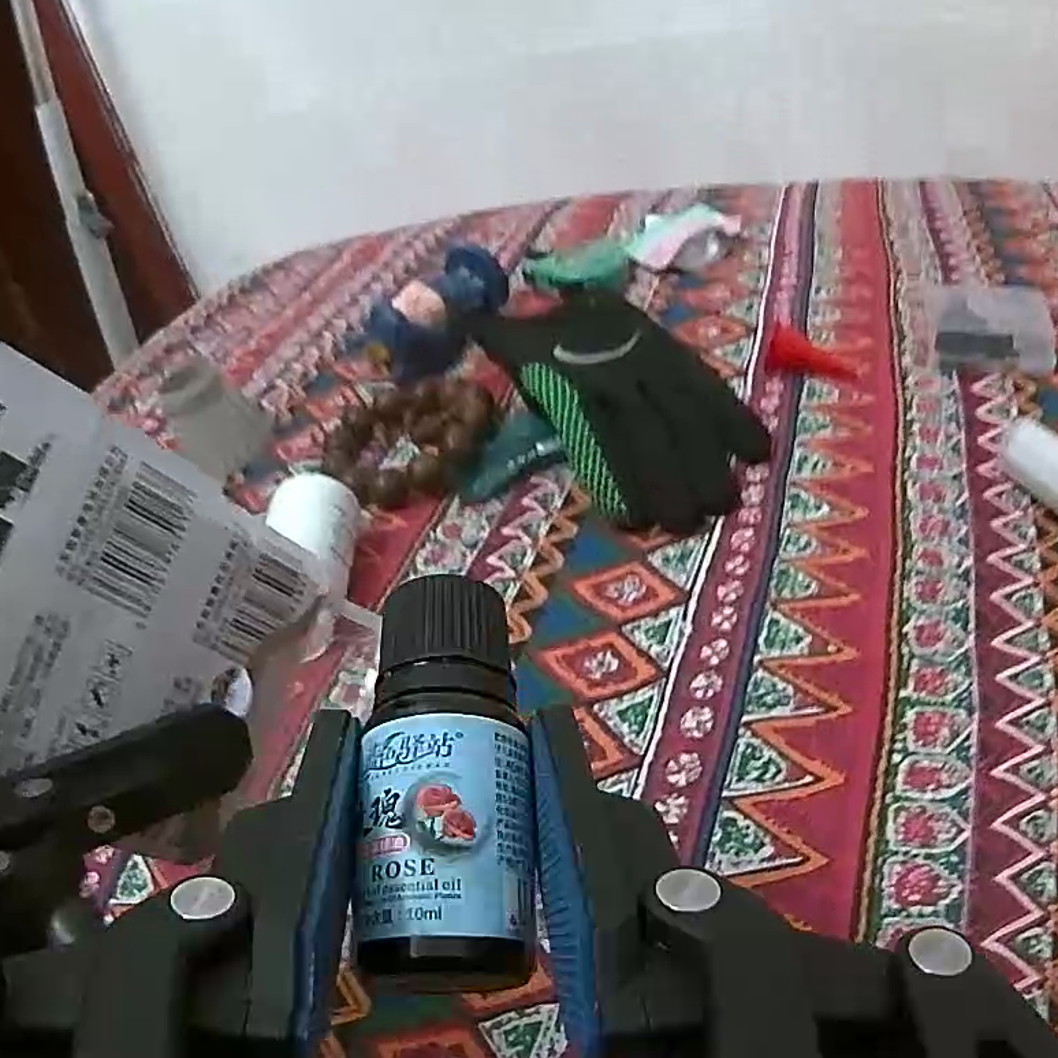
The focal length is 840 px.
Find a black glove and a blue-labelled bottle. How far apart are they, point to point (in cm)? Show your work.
Black glove: pixel (640, 408), depth ≈ 39.0 cm
Blue-labelled bottle: pixel (443, 783), depth ≈ 10.1 cm
Gap in the image plane ≈ 12.8 cm
Depth gap = 39.0 - 10.1 = 28.9 cm
Straight-line distance = √(gap in the image plane² + depth gap²) = √(12.8² + 28.9²) = 31.6 cm
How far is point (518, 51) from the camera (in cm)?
69.1
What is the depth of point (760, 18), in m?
0.580
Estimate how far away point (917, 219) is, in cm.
51.1
